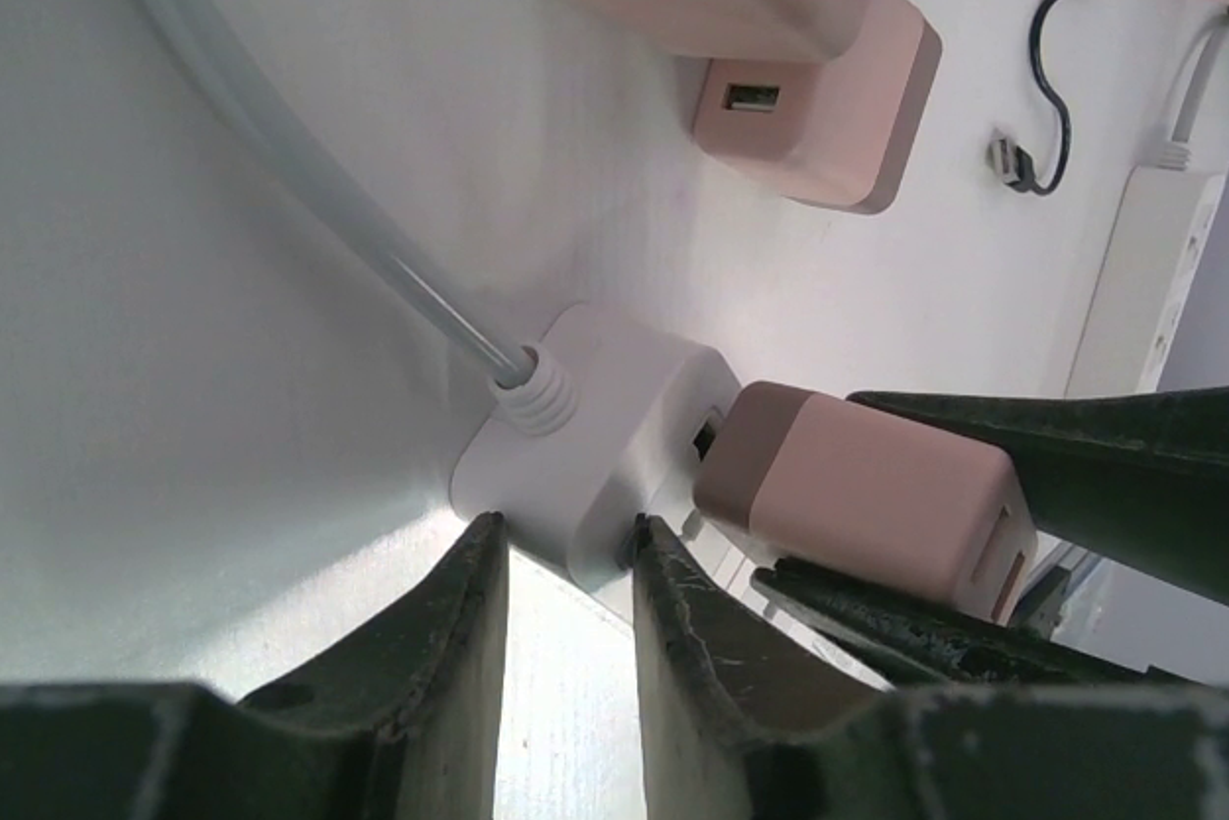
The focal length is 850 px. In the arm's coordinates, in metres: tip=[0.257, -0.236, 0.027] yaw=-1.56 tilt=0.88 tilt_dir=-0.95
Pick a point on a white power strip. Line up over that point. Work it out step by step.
White power strip: pixel (1167, 211)
Going straight down, the gripper lands at: (569, 531)
Offset right in the image ≈ 0.390 m
Offset up in the image ≈ 0.009 m
Image right, in the arm's axes = (cos(yaw), sin(yaw)) = (cos(-1.56), sin(-1.56)) = (0.011, -1.000)
Image up, in the arm's axes = (-sin(yaw), cos(yaw)) = (1.000, 0.011)
Move = offset right × image right + offset up × image up = 0.390 × (0.011, -1.000) + 0.009 × (1.000, 0.011) = (0.013, -0.390) m
New position = tip + move = (0.257, -0.236) + (0.013, -0.390) = (0.270, -0.626) m
Length of the move = √(0.013² + (-0.390)²) = 0.390 m
Lined up to begin with (within 0.02 m)? 0.390 ≥ 0.02, so no
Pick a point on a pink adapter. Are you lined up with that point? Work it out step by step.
Pink adapter: pixel (803, 122)
Going straight down, the gripper lands at: (569, 531)
Offset right in the image ≈ 0.057 m
Offset up in the image ≈ 0.065 m
Image right, in the arm's axes = (cos(yaw), sin(yaw)) = (cos(-1.56), sin(-1.56)) = (0.011, -1.000)
Image up, in the arm's axes = (-sin(yaw), cos(yaw)) = (1.000, 0.011)
Move = offset right × image right + offset up × image up = 0.057 × (0.011, -1.000) + 0.065 × (1.000, 0.011) = (0.066, -0.056) m
New position = tip + move = (0.257, -0.236) + (0.066, -0.056) = (0.323, -0.292) m
Length of the move = √(0.066² + (-0.056)²) = 0.087 m
Lined up (within 0.02 m)? 0.087 ≥ 0.02, so no
